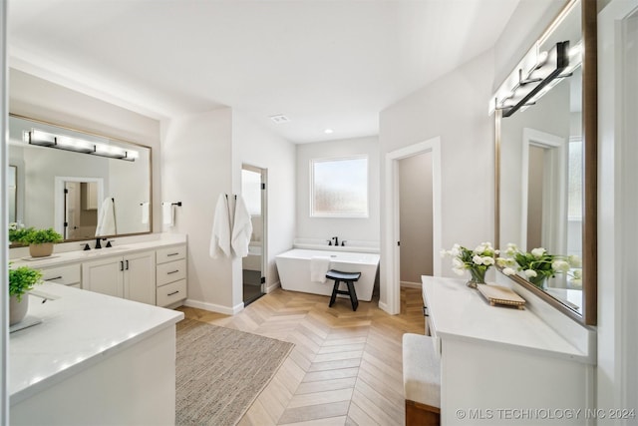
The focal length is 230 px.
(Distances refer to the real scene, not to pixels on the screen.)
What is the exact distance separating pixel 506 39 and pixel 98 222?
4.13m

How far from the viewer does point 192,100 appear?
8.98 ft

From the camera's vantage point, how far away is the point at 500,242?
5.36 ft

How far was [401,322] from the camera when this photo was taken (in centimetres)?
274

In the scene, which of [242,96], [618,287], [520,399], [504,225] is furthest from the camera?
[242,96]

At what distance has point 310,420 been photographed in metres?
1.48

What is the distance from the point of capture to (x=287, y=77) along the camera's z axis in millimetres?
2271

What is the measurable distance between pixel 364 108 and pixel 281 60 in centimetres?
135

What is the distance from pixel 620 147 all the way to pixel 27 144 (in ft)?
13.0

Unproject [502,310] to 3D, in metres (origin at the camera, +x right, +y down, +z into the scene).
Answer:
(1.00, 0.53, 1.27)

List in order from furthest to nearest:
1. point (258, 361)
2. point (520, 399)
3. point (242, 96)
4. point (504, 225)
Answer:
point (242, 96), point (258, 361), point (504, 225), point (520, 399)

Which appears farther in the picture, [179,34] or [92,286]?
[92,286]

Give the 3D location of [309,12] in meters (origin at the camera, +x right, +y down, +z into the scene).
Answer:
(-0.06, -1.30, 1.52)

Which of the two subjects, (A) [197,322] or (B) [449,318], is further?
(A) [197,322]

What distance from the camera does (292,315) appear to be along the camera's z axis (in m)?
2.95

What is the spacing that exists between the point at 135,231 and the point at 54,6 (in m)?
2.31

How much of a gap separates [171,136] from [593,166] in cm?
403

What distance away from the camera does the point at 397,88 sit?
252 cm

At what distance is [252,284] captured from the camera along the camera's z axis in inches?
158

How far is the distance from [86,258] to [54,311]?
155 cm

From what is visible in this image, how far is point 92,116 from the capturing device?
103 inches

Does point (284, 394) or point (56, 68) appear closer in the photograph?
point (284, 394)

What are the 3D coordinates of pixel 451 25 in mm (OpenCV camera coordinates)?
(918, -1302, 1622)
